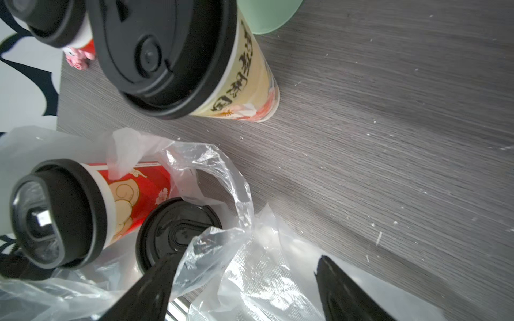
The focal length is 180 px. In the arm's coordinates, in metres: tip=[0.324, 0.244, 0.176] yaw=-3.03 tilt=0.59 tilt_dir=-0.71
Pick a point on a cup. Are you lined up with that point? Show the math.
Cup: at (74, 210)
Going straight down, the gripper lands at: (298, 197)
Offset right in the picture ≈ -0.134 m
Offset up in the picture ≈ 0.014 m, ignoring height (the point only appears below the landing spot because of the viewpoint)
Picture right, in the arm's axes = (cos(yaw), sin(yaw)) = (cos(-3.03), sin(-3.03)) = (-0.994, -0.111)
Picture up, in the arm's axes = (-sin(yaw), cos(yaw)) = (0.111, -0.994)
Move = offset right · picture right + offset up · picture up = -0.134 · (-0.994, -0.111) + 0.014 · (0.111, -0.994) = (0.135, 0.001) m
Goal = tip + move = (0.324, 0.244) + (0.135, 0.001) = (0.459, 0.245) m
Distance to move = √(0.135² + 0.001²) = 0.135 m
Lined up (within 0.02 m)? 0.135 ≥ 0.02, so no
